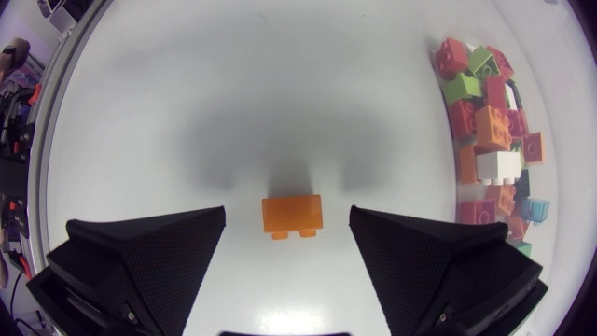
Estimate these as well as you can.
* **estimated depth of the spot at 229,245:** 136 millimetres
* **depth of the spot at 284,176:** 145 millimetres
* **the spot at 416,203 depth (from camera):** 141 millimetres
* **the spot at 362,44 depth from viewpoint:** 169 millimetres
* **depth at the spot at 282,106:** 155 millimetres
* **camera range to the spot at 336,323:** 123 millimetres
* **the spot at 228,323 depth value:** 122 millimetres
